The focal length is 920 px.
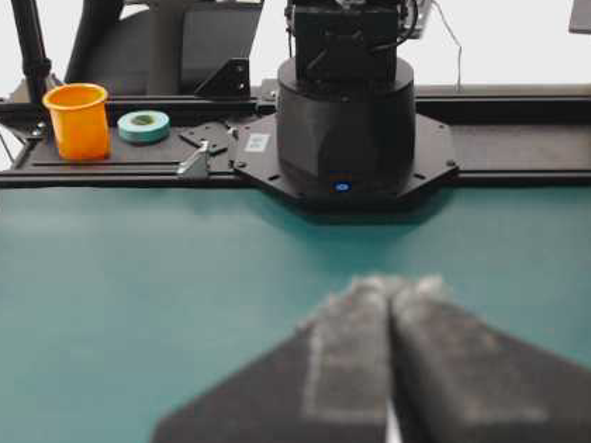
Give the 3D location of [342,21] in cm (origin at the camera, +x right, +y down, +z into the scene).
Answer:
(3.7, -15.7, 73.1)

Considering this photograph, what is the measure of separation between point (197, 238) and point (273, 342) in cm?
15.1

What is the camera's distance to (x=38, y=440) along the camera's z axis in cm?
54.8

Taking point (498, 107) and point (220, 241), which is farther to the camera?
point (498, 107)

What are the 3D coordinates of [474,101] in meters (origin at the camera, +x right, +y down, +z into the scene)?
(0.180, -0.120, 0.923)

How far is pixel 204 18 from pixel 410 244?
1193 mm

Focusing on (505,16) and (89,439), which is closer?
(89,439)

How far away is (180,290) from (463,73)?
1.691 ft

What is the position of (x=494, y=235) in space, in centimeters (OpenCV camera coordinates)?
(16.2, 1.1, 74.1)

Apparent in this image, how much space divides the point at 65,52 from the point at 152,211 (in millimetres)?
995

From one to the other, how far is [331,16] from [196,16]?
1.155 meters

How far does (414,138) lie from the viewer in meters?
0.811

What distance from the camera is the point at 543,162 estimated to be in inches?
33.17

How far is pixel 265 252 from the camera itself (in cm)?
72.3

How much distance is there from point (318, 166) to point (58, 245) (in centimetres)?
22.2

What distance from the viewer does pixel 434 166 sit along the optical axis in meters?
0.794

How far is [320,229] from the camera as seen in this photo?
75.2 centimetres

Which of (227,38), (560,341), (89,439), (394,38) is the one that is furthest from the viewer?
(227,38)

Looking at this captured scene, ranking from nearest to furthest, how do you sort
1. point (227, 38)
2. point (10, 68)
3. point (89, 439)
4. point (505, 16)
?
1. point (89, 439)
2. point (505, 16)
3. point (227, 38)
4. point (10, 68)

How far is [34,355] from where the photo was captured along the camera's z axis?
617 millimetres

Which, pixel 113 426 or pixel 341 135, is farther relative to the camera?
pixel 341 135

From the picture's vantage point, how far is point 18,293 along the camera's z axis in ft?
2.228

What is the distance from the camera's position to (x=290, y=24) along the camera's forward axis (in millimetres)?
756
